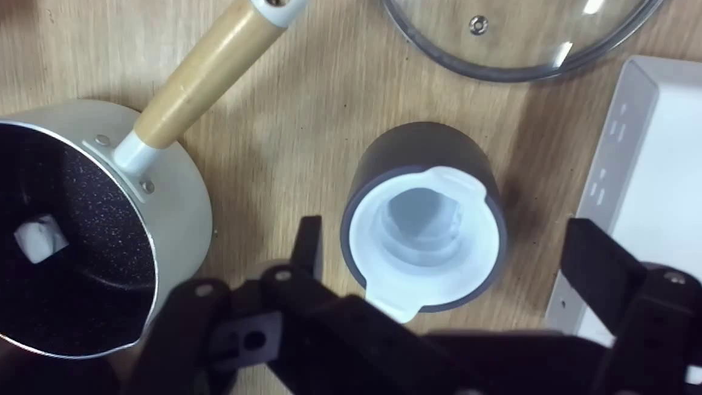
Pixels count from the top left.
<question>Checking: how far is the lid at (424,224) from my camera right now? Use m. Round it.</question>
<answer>0.29 m</answer>
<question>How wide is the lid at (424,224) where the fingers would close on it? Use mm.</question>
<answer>82 mm</answer>
